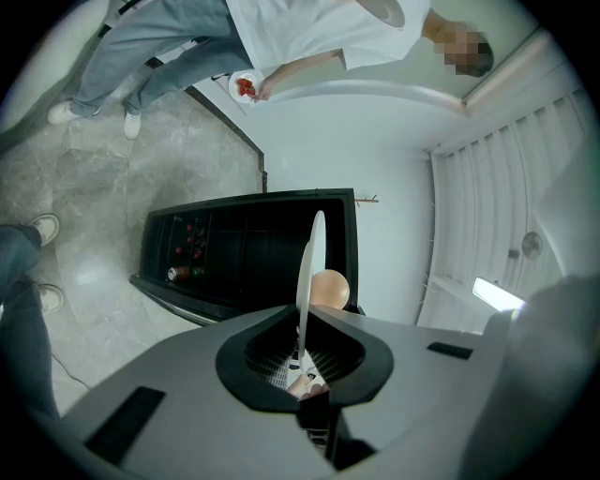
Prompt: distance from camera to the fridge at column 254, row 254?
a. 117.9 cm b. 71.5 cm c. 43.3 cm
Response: b.

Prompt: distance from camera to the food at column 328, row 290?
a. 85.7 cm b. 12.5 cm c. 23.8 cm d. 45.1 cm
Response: b.

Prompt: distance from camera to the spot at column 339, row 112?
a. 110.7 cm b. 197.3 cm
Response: a.

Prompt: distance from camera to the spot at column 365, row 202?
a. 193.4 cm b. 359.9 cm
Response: a.

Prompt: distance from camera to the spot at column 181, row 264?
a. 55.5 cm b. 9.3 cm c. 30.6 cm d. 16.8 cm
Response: a.

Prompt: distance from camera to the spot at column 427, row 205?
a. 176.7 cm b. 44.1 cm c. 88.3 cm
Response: a.

